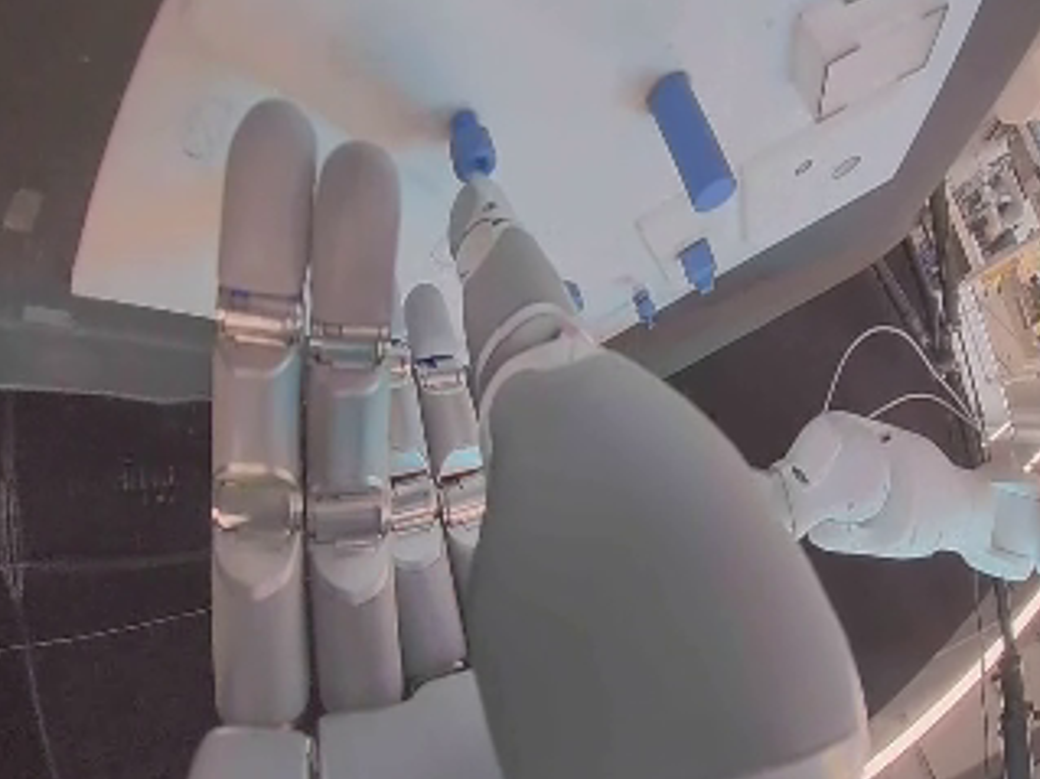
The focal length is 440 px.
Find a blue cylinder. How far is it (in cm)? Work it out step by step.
Location: (699, 158)
Edge pixels: (662, 76), (719, 205)
Span in the image = sqrt((719 - 662)**2 + (205 - 76)**2) = 141 px
True span ~ 4.5 cm
Depth = focal length * true span / span in the image = 440 * 4.5 / 141 = 14.0 cm
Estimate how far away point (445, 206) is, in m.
0.171
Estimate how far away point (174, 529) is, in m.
0.545
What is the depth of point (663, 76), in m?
0.150
